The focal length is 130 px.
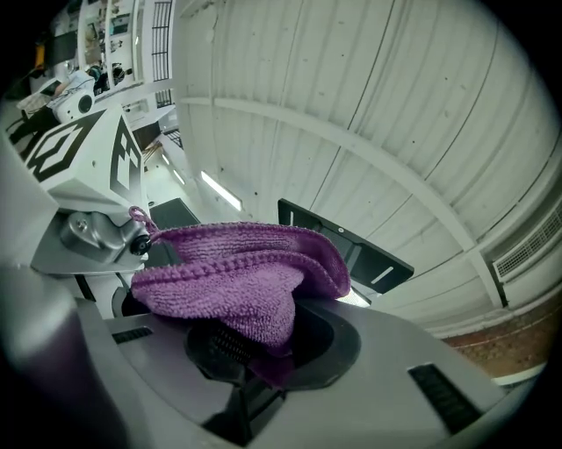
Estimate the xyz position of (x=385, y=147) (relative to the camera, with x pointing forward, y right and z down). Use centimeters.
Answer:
(77.2, 82.4, -59.5)

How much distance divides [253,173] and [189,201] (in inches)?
136.81

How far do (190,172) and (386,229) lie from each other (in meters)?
5.232

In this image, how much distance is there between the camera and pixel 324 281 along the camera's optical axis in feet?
0.273

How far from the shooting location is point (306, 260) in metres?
0.077

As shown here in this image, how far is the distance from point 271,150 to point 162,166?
265.18 inches

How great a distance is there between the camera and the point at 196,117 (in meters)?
2.047

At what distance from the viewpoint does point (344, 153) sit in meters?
1.017

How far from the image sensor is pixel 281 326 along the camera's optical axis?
0.063 m

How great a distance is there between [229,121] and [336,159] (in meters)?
1.663

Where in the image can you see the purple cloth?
[233,281]

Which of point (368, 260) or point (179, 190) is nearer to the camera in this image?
point (368, 260)

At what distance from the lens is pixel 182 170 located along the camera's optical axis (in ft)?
13.955

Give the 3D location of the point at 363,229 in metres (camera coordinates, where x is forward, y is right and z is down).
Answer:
(1.282, 0.913, 0.045)

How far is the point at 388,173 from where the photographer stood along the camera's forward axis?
2.371 feet

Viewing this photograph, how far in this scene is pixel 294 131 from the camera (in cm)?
119.1

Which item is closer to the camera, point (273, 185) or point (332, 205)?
point (332, 205)

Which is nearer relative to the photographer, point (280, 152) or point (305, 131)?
point (305, 131)
